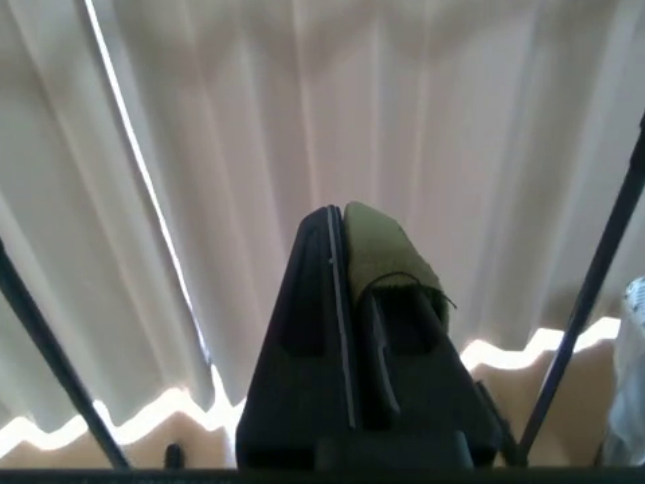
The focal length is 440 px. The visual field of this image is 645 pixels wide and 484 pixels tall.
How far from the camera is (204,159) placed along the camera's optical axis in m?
0.700

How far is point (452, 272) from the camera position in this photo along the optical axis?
93.2 centimetres

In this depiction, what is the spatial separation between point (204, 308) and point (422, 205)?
472mm

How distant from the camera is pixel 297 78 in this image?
64.5 cm

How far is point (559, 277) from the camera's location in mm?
1013

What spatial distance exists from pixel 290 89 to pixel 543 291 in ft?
2.473

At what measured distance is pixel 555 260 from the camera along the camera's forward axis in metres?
0.965

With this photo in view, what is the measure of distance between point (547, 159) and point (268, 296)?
1.934 feet

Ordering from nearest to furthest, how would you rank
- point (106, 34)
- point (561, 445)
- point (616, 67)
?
point (106, 34) → point (616, 67) → point (561, 445)

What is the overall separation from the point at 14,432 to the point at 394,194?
105.3cm

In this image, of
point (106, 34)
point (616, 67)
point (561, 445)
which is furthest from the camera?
point (561, 445)

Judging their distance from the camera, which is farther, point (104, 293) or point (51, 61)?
point (104, 293)

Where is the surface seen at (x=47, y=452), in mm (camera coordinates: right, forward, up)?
(-639, 977, -490)

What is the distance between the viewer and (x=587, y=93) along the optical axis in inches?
28.81

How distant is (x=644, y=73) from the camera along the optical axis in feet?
2.415

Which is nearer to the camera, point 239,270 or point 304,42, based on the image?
point 304,42

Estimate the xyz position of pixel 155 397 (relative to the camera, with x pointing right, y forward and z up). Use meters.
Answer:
(-0.405, 1.033, -0.376)

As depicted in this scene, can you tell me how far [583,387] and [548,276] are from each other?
311 millimetres

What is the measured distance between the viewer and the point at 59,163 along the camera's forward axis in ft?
2.202

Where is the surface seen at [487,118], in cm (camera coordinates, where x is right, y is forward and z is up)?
(27.1, 72.8, 20.4)

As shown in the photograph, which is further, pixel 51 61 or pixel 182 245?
pixel 182 245

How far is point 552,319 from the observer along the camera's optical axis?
1.103 metres

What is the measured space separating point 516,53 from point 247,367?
0.814 m
